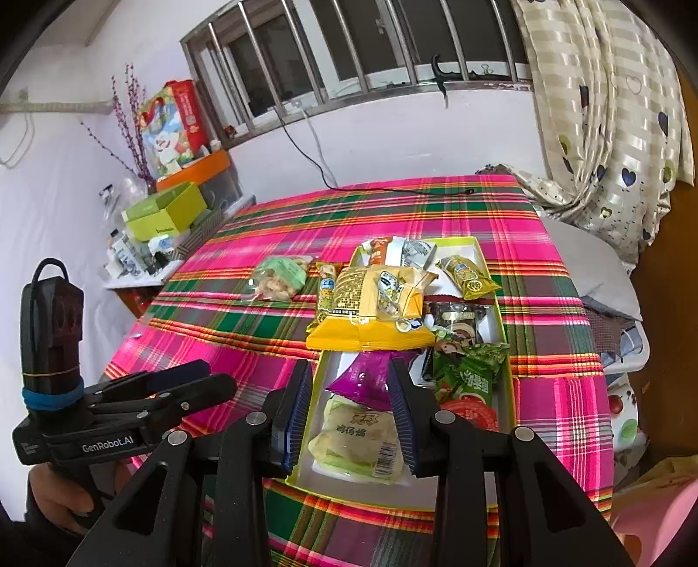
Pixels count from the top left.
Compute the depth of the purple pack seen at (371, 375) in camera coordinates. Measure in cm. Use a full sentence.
The purple pack seen at (371, 375) lies at roughly 20.1 cm from the camera.

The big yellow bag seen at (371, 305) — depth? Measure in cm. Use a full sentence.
Looking through the camera, the big yellow bag seen at (371, 305) is about 20.8 cm away.

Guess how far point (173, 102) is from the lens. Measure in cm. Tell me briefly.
Point (173, 102) lies at roughly 57.7 cm from the camera.

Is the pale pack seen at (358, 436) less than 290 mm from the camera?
yes

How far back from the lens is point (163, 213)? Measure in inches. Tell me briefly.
Point (163, 213) is at a depth of 23.0 in.

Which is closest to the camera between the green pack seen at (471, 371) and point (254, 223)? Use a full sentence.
Measured from the camera, the closer of the green pack seen at (471, 371) and point (254, 223) is the green pack seen at (471, 371).

